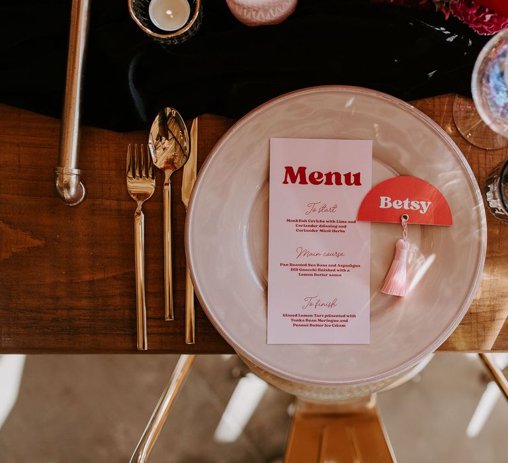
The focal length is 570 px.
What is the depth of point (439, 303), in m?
0.562
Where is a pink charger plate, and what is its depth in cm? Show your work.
Position in the image: (247, 234)
Edges: (191, 202), (482, 268)
Apparent span = sqrt((482 - 191)^2 + (268 - 202)^2) = 298 px
Real span ≈ 29.6 cm
Distance from the camera = focal length * real span / apparent span = 570 * 29.6 / 298 = 56.6 cm
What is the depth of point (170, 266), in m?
0.598
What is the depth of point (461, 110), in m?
0.609
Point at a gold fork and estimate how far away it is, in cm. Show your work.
Position in the image: (139, 194)
Edges: (135, 144), (141, 348)
Apparent span = sqrt((141 - 135)^2 + (348 - 144)^2) = 204 px
Real span ≈ 21.7 cm
Distance from the camera = focal length * real span / apparent span = 570 * 21.7 / 204 = 60.6 cm
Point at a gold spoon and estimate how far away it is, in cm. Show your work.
Position in the image: (168, 161)
Edges: (168, 107), (168, 319)
Apparent span = 319 - 107 = 212 px
Real span ≈ 22.5 cm
Distance from the camera = focal length * real span / apparent span = 570 * 22.5 / 212 = 60.5 cm
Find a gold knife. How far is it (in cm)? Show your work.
Position in the image: (186, 197)
Edges: (188, 342), (196, 118)
Apparent span = sqrt((196 - 188)^2 + (342 - 118)^2) = 224 px
Real span ≈ 23.7 cm
Distance from the camera = focal length * real span / apparent span = 570 * 23.7 / 224 = 60.3 cm
